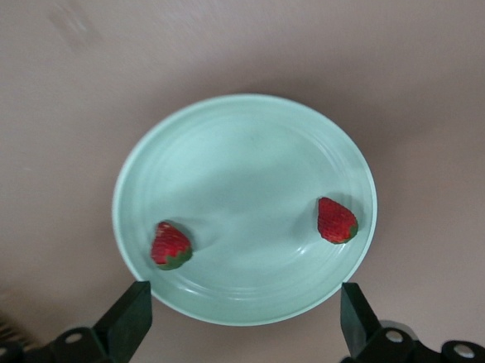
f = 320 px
Input: Sideways direction to move the gripper toward the mint-green plate near (236, 168)?
Output: left
Input: Compared to the mint-green plate near (236, 168), does the red strawberry near (337, 222) lie to the left or the right in this wrist-camera image?
Output: right
Input: Can you tell me whether the gripper should move up or down in the image to get away from the mint-green plate near (236, 168)?
Output: down
Input: In this image, which way should the gripper move vertically to get closer to the red strawberry near (337, 222)? Answer up or down.
Output: up
